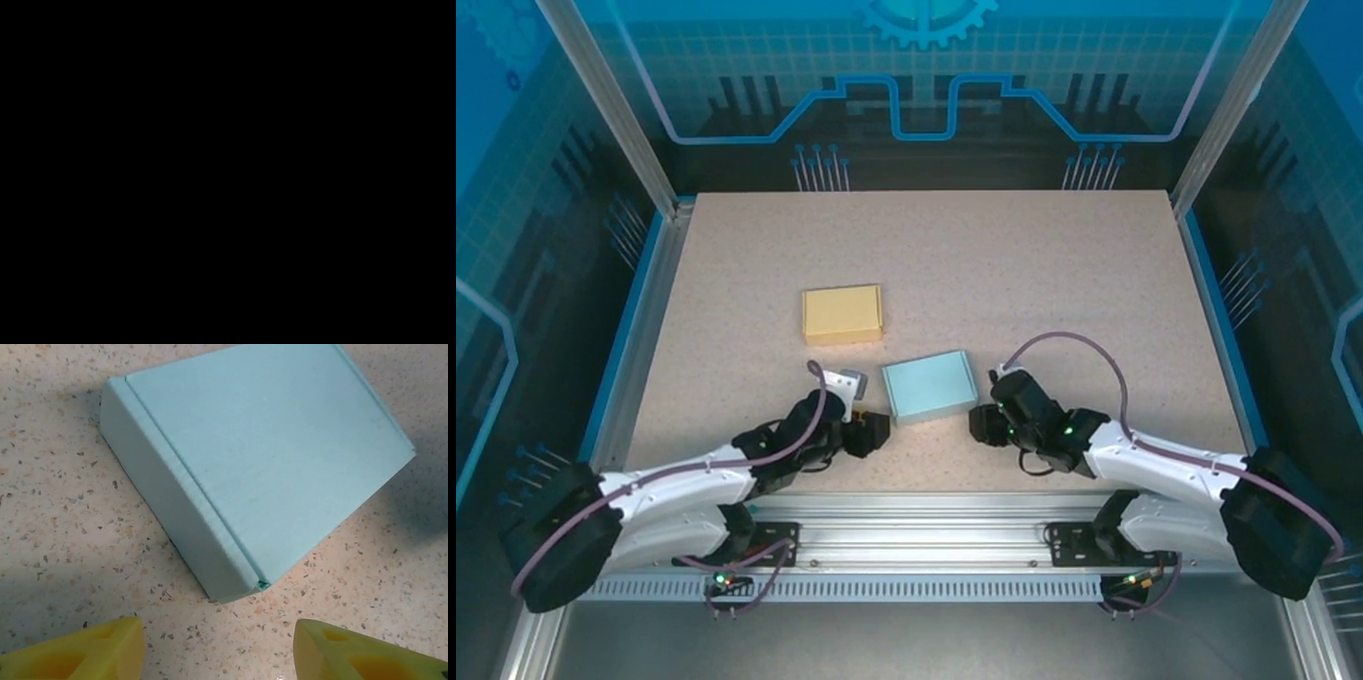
(1) What depth would a depth sensor at the camera report for point [242, 640]?
(a) 16 centimeters (b) 31 centimeters
Solution: (a)
(2) Need depth of the box seen at [256, 467] from the camera.
(a) 30 centimeters (b) 62 centimeters (c) 14 centimeters (d) 131 centimeters
Solution: (c)
(3) Estimate the camera's range to point [17, 481].
(a) 14 centimeters (b) 28 centimeters
Solution: (a)
(4) Quick one: depth of point [429, 619]?
(a) 5 centimeters (b) 10 centimeters (c) 22 centimeters (d) 47 centimeters
Solution: (c)
